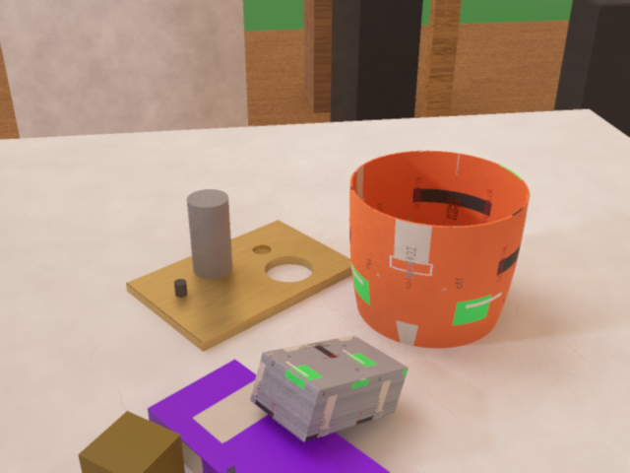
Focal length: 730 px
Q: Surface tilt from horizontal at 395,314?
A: 82 degrees
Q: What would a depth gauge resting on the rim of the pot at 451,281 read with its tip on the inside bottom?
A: 10.0 cm
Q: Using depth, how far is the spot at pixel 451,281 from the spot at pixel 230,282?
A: 18.4 cm
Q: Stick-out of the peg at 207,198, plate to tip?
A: 6.4 cm
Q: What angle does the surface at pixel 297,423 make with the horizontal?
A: 70 degrees
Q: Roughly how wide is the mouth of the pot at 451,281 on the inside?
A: 12.2 cm
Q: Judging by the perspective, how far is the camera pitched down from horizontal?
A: 29 degrees
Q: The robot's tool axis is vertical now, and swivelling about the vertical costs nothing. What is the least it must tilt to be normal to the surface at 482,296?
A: 85 degrees
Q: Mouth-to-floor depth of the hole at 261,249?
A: 0.4 cm
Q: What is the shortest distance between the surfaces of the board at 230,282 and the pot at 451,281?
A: 1.3 cm
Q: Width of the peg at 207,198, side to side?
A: 3.2 cm
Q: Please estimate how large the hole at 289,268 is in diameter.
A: 4.0 cm
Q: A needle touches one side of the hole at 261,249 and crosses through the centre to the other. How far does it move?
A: 1.6 cm
